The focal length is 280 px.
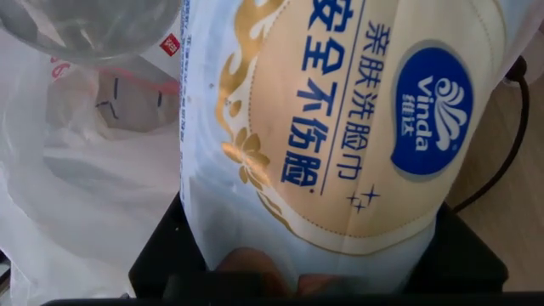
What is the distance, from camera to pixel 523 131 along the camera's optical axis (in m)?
0.254

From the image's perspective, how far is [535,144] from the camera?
0.853 feet

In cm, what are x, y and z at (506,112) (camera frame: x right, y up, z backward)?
(21.6, 3.7, -25.3)

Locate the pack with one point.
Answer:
(331, 127)

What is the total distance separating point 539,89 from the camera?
9.94 inches

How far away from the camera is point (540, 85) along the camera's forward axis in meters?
0.252

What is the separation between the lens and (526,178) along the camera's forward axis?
264mm

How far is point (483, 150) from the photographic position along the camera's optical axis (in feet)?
0.842

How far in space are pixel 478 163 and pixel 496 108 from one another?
0.053 metres

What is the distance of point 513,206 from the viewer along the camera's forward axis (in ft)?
0.876

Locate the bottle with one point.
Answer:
[93, 31]

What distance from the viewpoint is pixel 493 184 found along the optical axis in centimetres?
26.1

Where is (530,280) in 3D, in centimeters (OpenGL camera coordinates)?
(26.2, -13.0, -27.9)
